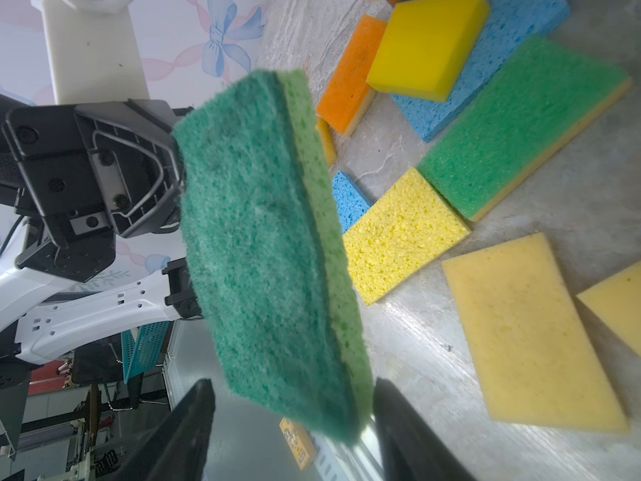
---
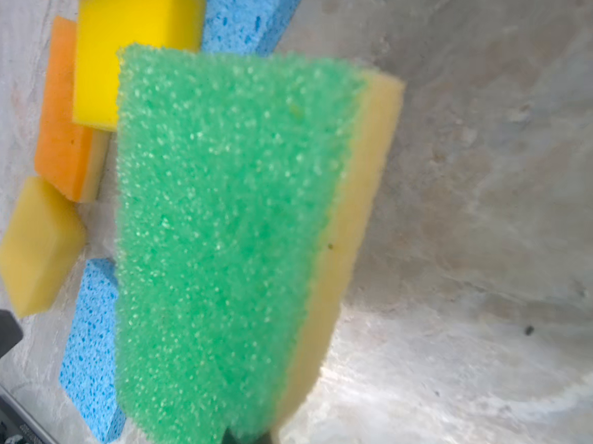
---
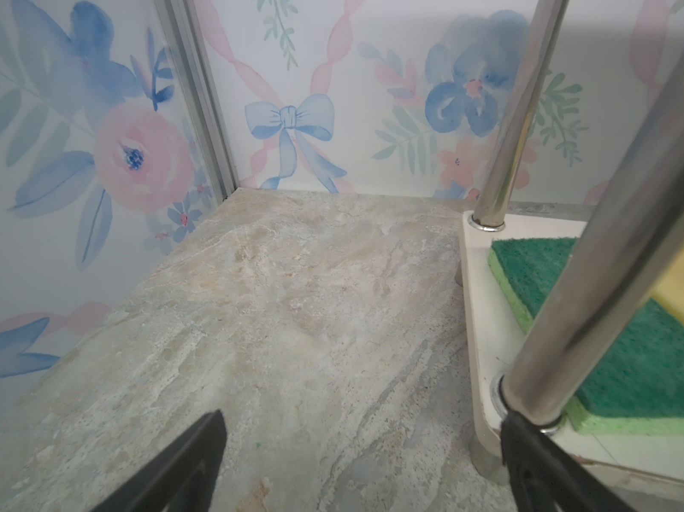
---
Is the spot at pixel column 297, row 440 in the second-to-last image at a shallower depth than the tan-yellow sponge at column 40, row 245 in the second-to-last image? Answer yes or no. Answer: yes
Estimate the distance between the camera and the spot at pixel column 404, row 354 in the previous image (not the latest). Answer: 16.1 cm
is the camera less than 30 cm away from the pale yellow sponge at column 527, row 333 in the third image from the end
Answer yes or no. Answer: yes
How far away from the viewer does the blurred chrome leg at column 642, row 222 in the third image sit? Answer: 6.4 cm
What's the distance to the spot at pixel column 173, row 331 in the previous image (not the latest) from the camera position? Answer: 9.8 cm
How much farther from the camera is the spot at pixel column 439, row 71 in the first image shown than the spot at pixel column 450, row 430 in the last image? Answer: 6.2 cm
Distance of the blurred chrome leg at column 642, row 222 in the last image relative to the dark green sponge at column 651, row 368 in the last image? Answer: 9.6 cm
